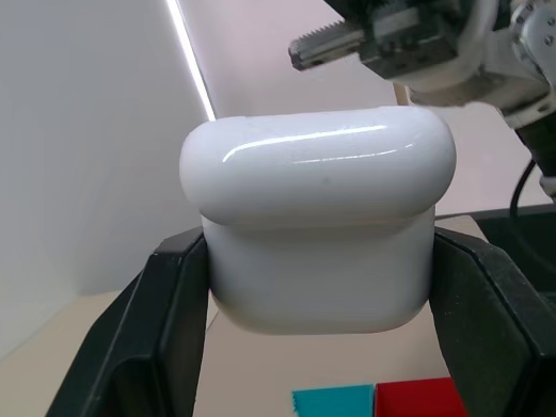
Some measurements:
From this vantage point, how far off is point x=428, y=183? (Unit: millimetres)
74mm
If you stretched a string from the white case seen at x=318, y=218 straight to point x=428, y=183, how long would it be? (Unit: millimetres)
20mm
So how far away from us is point x=290, y=118 in this picture? (Unit: millimetres)
78mm
How far does the white case seen at x=318, y=218 lie from the point of view of this shot? (Unit: millimetres)
78mm
Compute the norm of the vector from point x=290, y=118 to point x=539, y=42. (Unit: millimetres)
222mm
How far is point x=538, y=80 from me, looking through this camera? (Unit: millimetres)
236mm
What depth does the camera see point x=321, y=229 at? (Unit: millimetres)
85mm
How far is point x=538, y=80 to point x=527, y=102? (Unit: millimetres)
20mm
